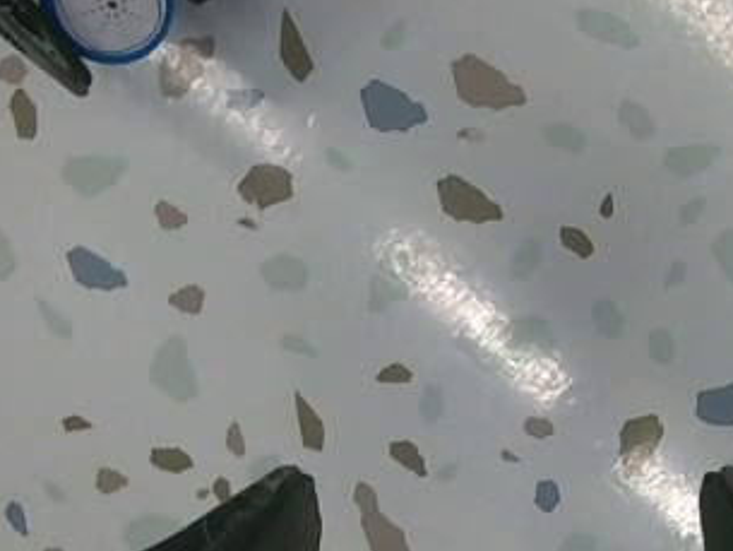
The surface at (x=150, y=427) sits 30 cm from the camera.
